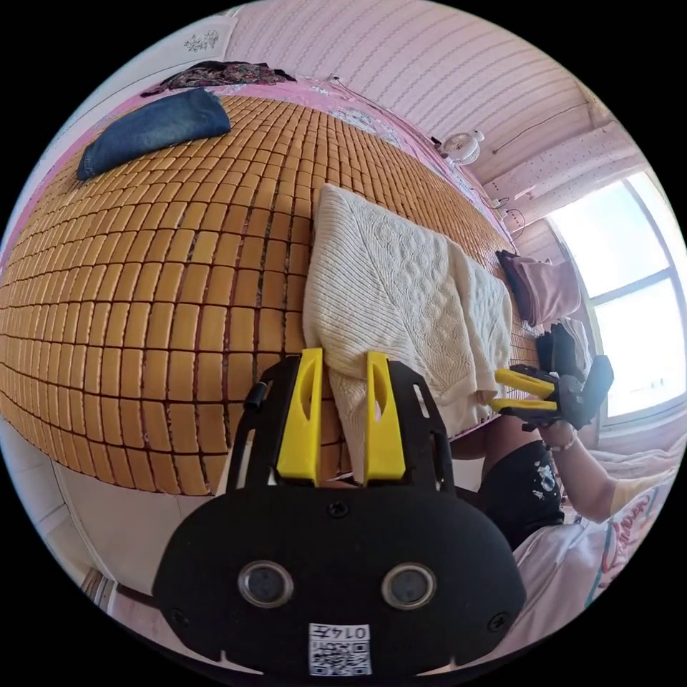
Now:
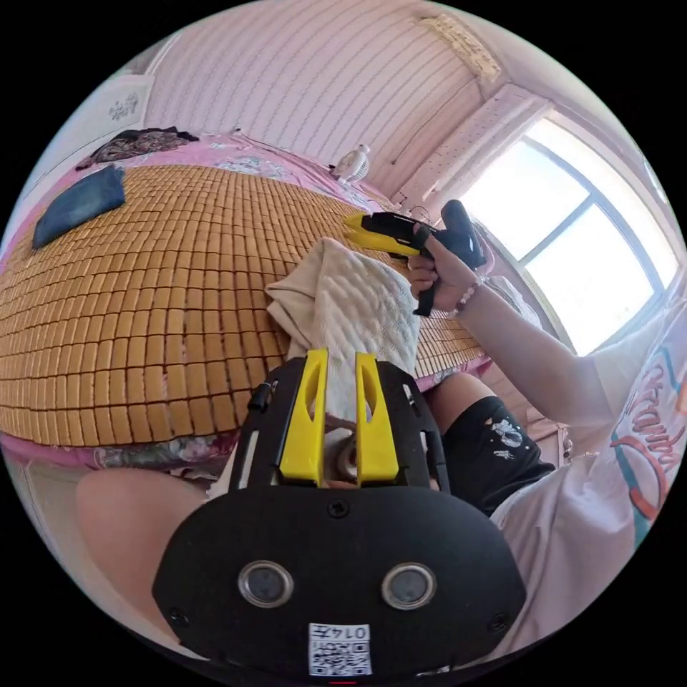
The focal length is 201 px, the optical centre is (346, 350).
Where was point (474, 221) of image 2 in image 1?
[562, 241]
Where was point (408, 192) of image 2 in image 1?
[501, 185]
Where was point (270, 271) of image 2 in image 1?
hidden
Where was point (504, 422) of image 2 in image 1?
[547, 467]
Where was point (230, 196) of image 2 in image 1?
[361, 157]
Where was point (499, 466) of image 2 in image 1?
[532, 503]
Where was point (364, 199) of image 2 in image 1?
[468, 186]
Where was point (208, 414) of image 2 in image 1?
hidden
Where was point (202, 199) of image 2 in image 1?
[333, 152]
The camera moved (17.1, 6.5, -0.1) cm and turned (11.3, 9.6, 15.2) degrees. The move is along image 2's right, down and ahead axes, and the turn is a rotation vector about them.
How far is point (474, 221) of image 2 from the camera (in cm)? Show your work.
Match in image 1: (562, 241)
Lens distortion: too large to triangulate
Estimated depth ~ 140.2 cm
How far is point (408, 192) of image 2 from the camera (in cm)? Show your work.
Match in image 1: (501, 185)
Lens distortion: too large to triangulate
Estimated depth ~ 161.5 cm
